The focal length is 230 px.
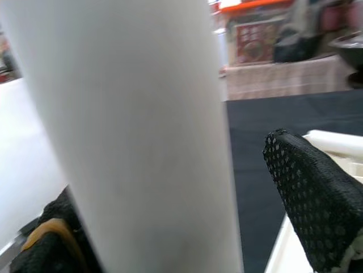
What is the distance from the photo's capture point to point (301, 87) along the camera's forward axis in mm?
1028

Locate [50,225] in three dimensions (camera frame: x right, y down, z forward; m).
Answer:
(-0.034, 0.024, 0.059)

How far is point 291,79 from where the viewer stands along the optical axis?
103.1cm

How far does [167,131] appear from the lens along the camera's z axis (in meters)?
0.06

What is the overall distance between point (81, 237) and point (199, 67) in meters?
0.06

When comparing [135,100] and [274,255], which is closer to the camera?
[135,100]

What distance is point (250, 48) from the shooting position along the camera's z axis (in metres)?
1.08

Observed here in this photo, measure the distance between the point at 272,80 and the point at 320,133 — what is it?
0.79 metres

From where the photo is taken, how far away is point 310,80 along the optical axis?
3.294ft

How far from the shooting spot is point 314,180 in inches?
2.52

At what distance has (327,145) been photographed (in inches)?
13.34

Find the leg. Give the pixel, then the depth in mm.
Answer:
(136, 136), 59 mm

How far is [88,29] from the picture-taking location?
0.171 ft

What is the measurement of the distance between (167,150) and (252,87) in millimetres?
1133

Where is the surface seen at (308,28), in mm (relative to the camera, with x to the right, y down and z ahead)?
(545, -451, 974)

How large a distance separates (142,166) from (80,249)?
29 mm

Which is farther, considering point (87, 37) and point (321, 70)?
point (321, 70)

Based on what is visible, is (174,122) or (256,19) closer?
(174,122)
